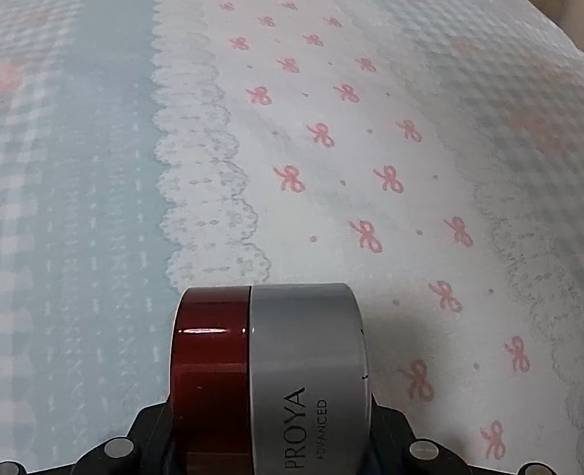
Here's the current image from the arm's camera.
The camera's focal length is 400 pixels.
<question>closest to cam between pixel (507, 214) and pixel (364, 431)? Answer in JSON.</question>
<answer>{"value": "pixel (364, 431)"}</answer>
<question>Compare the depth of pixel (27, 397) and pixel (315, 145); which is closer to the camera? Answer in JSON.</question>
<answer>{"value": "pixel (27, 397)"}</answer>
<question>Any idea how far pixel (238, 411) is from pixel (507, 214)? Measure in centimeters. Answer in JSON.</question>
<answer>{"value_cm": 16.8}</answer>
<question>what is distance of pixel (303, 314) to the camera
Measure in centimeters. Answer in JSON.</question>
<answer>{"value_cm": 9.6}</answer>
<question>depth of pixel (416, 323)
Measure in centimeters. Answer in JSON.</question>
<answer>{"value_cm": 14.3}</answer>
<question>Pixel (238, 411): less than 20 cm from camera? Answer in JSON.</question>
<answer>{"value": true}</answer>
